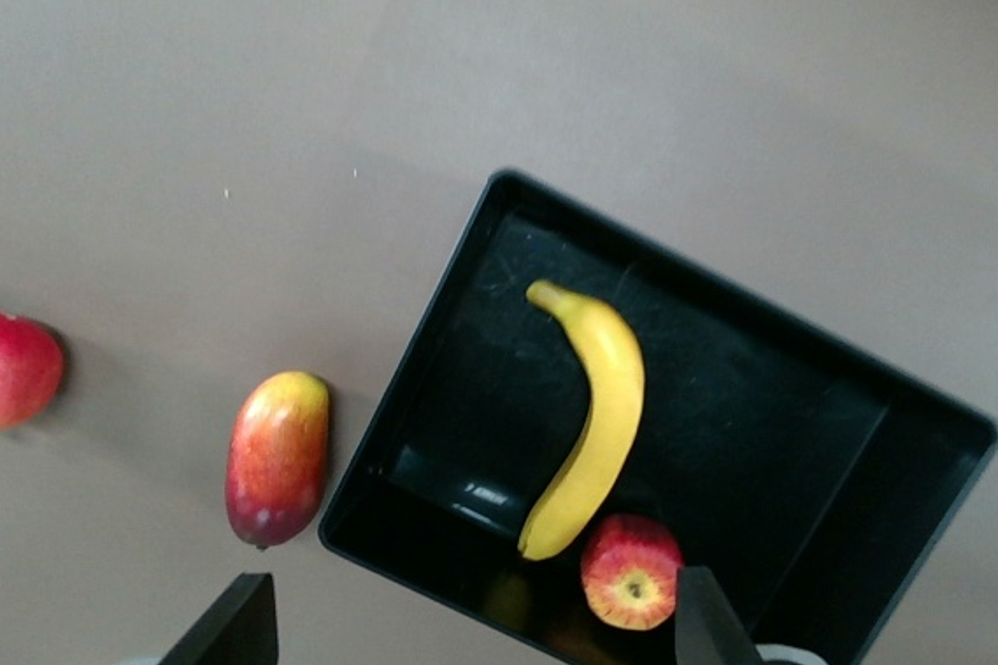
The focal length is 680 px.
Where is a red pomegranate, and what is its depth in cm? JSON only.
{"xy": [0, 371], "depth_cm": 42.0}
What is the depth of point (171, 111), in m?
0.45
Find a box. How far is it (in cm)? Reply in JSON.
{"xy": [781, 429], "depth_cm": 47.8}
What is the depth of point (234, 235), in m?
0.46
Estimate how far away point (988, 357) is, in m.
0.47
